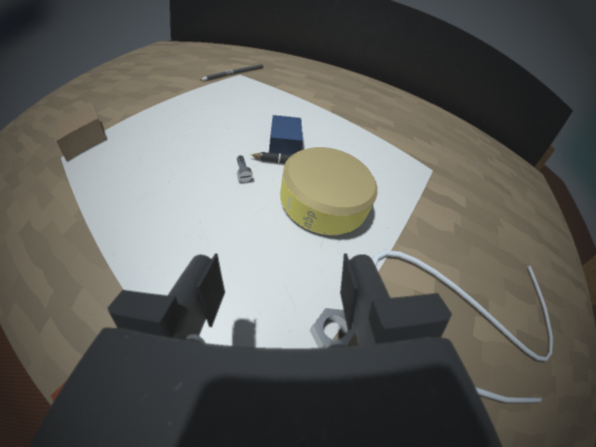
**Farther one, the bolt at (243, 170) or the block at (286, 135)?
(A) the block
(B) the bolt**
A

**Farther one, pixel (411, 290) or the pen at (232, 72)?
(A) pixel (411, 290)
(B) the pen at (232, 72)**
B

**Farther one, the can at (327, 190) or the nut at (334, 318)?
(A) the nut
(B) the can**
B

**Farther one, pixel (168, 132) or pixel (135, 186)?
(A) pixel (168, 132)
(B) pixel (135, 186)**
A

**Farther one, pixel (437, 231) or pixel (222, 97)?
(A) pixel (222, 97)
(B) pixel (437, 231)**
A

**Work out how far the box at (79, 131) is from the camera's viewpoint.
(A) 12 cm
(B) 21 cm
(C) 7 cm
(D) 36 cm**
B

